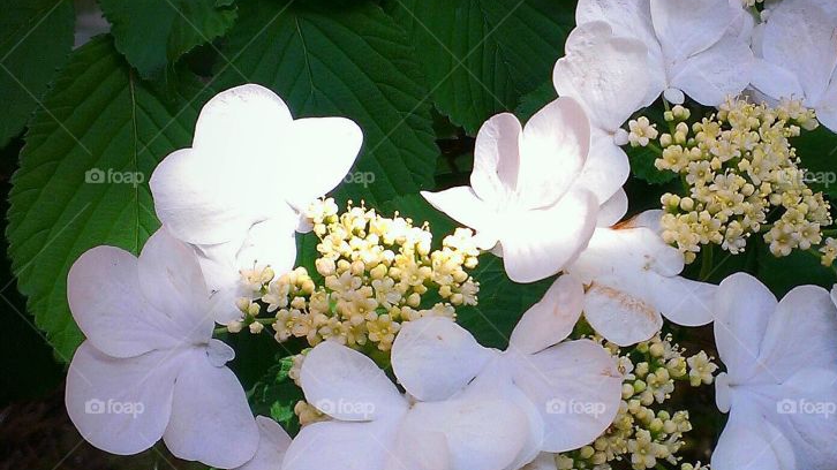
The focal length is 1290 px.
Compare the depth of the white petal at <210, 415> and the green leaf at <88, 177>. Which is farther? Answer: the green leaf
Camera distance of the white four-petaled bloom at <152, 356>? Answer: 21.0 cm
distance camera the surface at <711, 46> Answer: 23.0 cm
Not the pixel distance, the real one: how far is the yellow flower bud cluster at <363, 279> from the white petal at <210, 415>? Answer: 3.3 cm
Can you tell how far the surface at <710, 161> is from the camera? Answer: 21.7 cm
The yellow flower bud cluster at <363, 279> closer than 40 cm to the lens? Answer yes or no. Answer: yes
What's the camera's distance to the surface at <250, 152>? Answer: 21.2 cm
